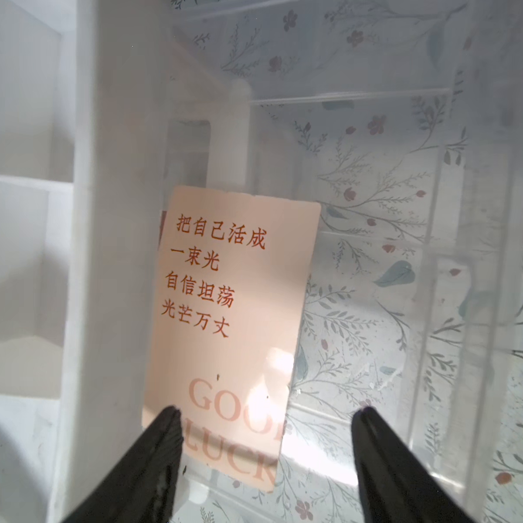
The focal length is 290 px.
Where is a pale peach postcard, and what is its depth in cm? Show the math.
Position in the image: (228, 317)
Opposite edges: (200, 461), (245, 193)
Size in pixels = √((245 − 200)² + (461 − 193)²) = 272 px
True size ≈ 13.9 cm
Distance from the camera = focal length × true size / size in pixels = 290 × 13.9 / 272 = 14.8 cm
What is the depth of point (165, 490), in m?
0.082
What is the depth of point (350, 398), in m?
0.271
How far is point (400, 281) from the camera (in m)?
0.253
